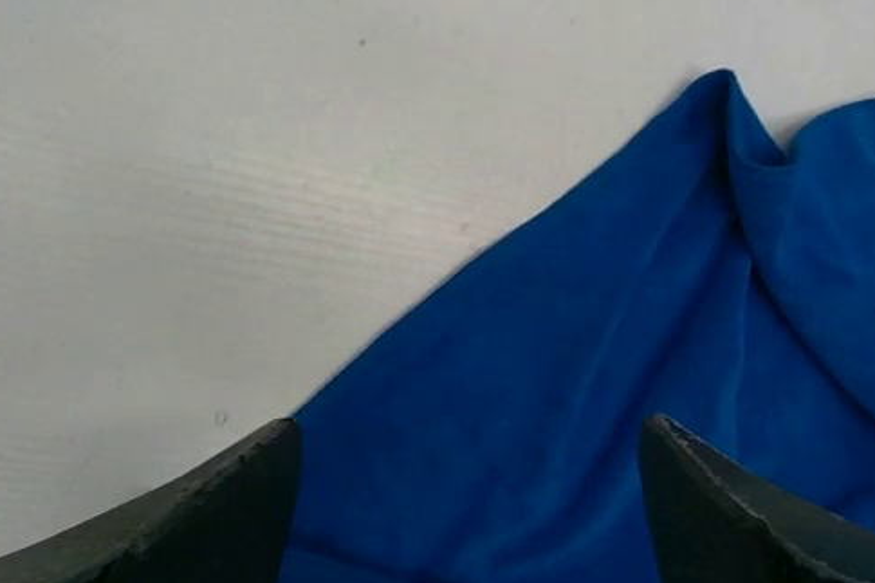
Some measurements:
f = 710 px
the blue towel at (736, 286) forward separation from the gripper tips along the gripper's axis ... 0.153 metres
the blue towel lateral offset from the fingertips ... right 0.119 metres
